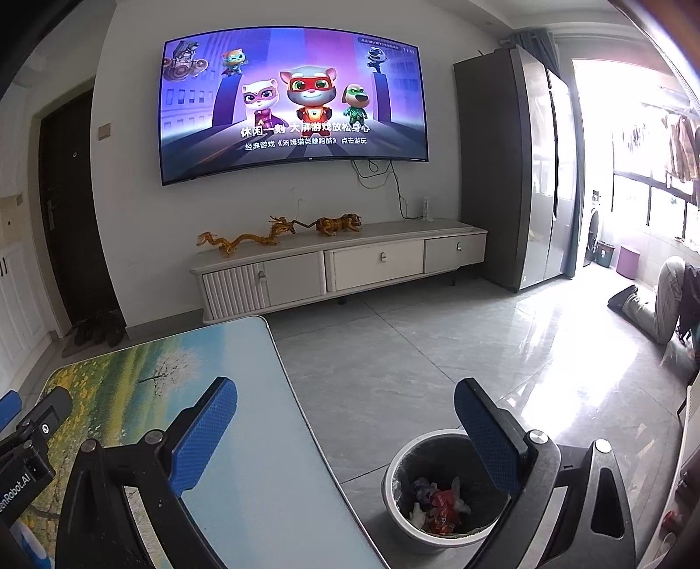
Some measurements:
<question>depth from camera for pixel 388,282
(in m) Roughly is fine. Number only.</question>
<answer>1.50</answer>
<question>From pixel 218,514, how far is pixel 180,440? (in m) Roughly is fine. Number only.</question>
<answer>0.21</answer>
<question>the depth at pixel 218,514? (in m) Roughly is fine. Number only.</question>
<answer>0.18</answer>
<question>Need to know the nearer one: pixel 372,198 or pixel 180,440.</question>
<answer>pixel 180,440</answer>
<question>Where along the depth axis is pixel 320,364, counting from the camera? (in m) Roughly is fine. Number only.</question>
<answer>1.09</answer>
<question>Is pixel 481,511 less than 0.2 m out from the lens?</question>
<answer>Nope</answer>
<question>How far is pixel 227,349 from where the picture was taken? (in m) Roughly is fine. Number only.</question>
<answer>0.42</answer>
